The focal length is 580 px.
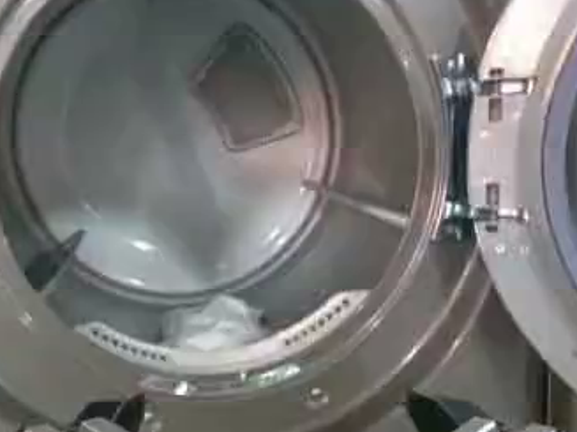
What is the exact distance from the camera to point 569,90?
0.560ft

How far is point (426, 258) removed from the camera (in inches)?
7.90

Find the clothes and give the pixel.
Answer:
(214, 321)

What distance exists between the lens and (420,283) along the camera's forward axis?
7.95 inches

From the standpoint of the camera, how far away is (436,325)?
0.665 ft

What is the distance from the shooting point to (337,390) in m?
0.20

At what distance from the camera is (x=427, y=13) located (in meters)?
0.19

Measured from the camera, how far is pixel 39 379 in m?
0.18

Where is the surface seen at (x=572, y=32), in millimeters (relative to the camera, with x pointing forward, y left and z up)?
(167, -78, 51)

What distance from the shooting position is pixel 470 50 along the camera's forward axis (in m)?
0.19

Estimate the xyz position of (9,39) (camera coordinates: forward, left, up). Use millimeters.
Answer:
(174, 86, 54)

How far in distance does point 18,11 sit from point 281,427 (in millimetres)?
157
